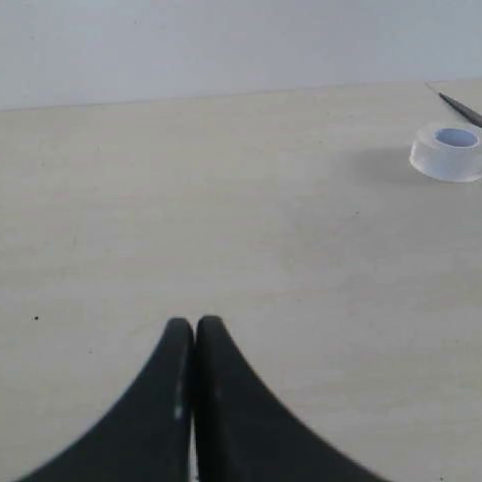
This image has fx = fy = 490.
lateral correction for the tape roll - right
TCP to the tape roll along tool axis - 36.0 centimeters
